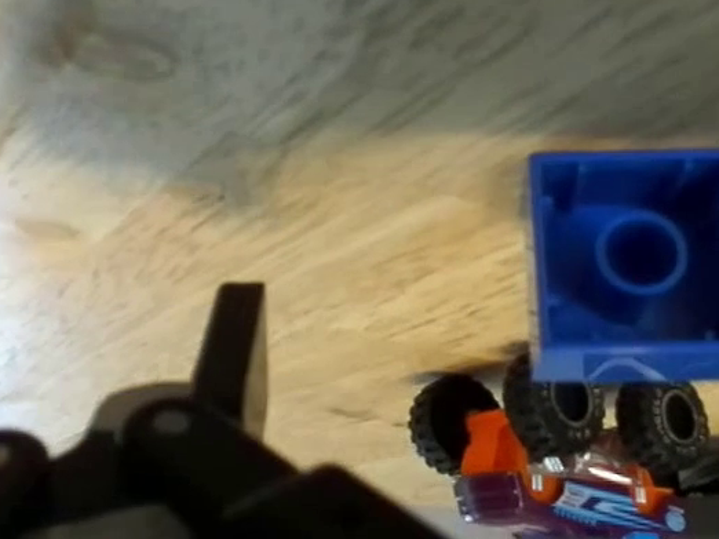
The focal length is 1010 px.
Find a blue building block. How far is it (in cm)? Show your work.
Location: (649, 301)
Edges: (643, 152), (649, 380)
Apparent span = sqrt((649 - 643)^2 + (380 - 152)^2) = 228 px
True span ≈ 3.5 cm
Depth = focal length * true span / apparent span = 1010 * 3.5 / 228 = 15.5 cm
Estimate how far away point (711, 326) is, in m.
0.151
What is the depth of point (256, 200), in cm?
17.9
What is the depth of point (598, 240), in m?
0.155
